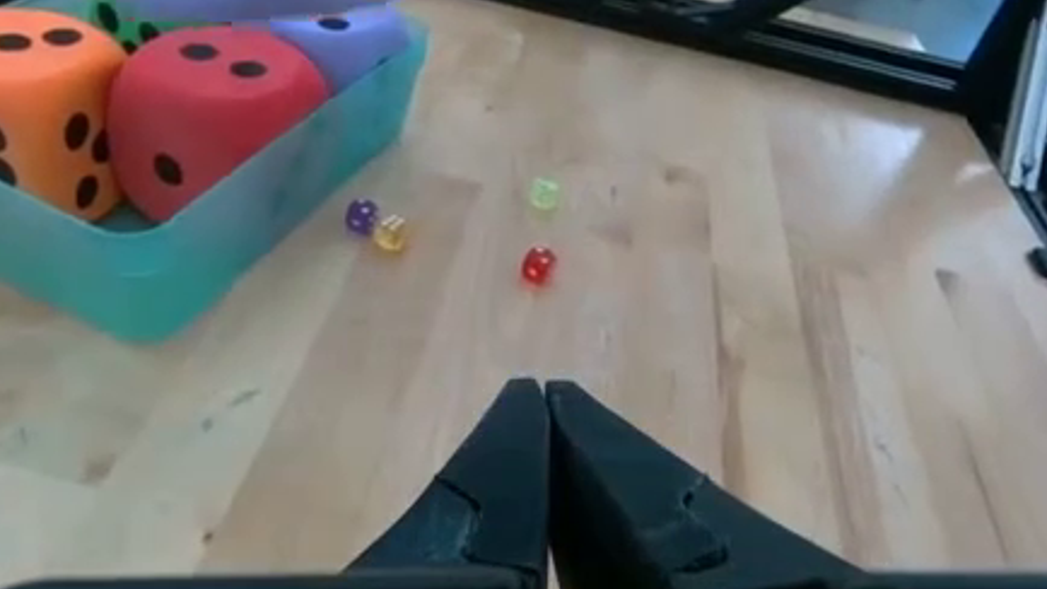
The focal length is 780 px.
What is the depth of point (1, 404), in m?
0.30
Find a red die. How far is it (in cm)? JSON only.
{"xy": [218, 85], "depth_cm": 34.5}
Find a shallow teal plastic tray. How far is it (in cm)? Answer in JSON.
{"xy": [133, 276], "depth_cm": 30.1}
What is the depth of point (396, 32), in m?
0.43
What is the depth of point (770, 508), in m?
0.32
